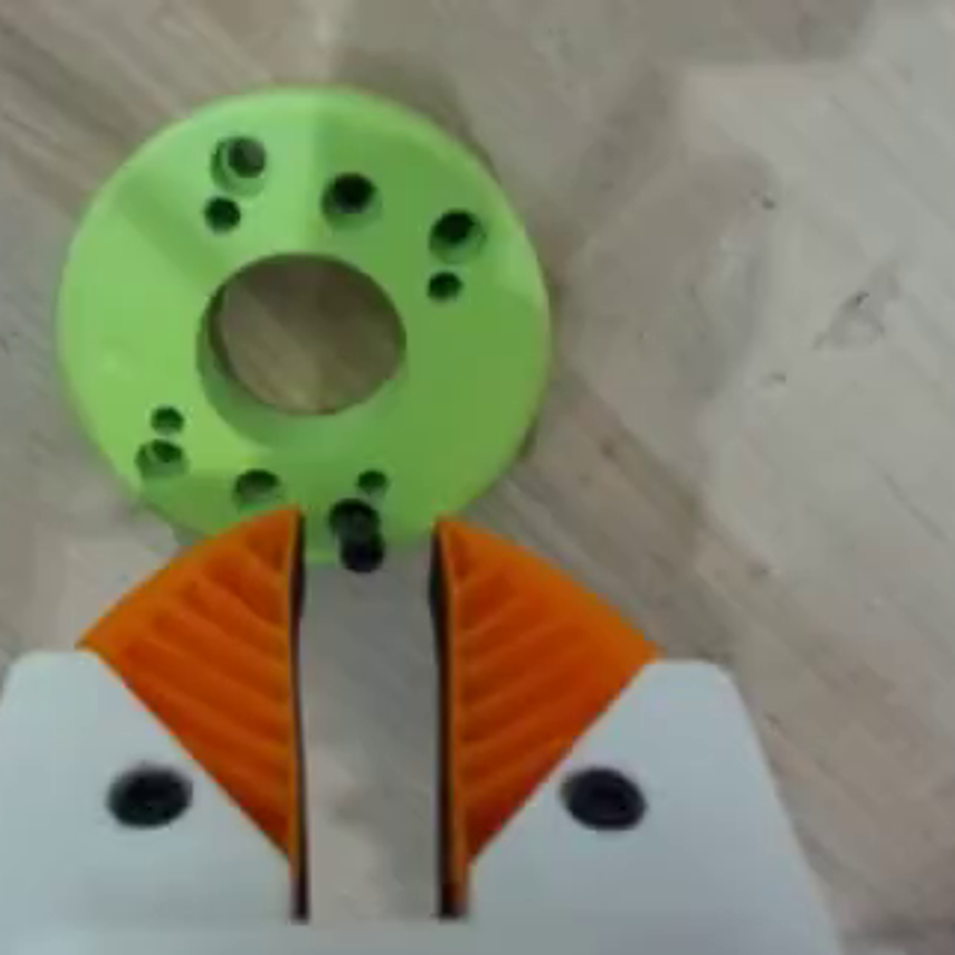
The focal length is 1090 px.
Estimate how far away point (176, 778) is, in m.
0.143
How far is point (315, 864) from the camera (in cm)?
27.9
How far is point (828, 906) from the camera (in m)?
0.284
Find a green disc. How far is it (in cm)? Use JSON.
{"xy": [306, 173], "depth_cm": 17.8}
